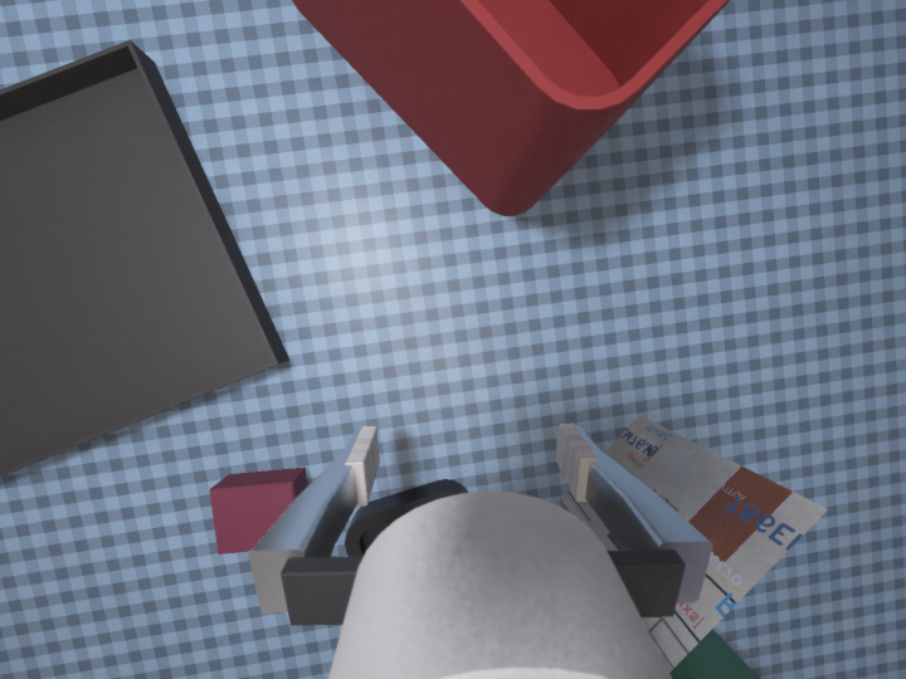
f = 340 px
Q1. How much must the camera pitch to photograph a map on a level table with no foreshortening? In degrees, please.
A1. 5°

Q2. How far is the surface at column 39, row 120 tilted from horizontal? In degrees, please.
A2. 0°

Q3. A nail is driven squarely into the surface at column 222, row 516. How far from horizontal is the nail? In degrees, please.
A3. 90°

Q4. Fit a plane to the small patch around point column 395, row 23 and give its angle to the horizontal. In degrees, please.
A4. 90°

